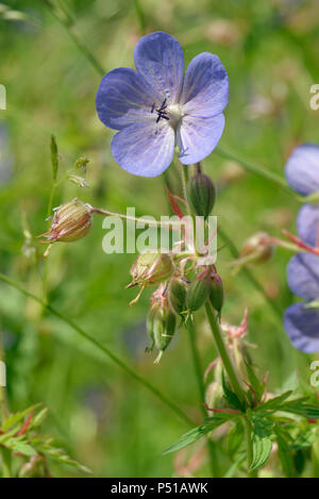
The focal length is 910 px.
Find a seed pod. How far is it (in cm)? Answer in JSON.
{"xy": [161, 321], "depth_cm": 22.3}
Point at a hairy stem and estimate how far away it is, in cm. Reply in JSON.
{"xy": [224, 353], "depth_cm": 22.6}
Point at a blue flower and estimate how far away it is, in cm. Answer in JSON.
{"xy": [163, 106], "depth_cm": 23.2}
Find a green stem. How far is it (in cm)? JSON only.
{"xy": [200, 391], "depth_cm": 28.0}
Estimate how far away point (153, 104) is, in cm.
23.2
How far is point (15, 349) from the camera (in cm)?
34.7
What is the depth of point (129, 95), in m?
0.23
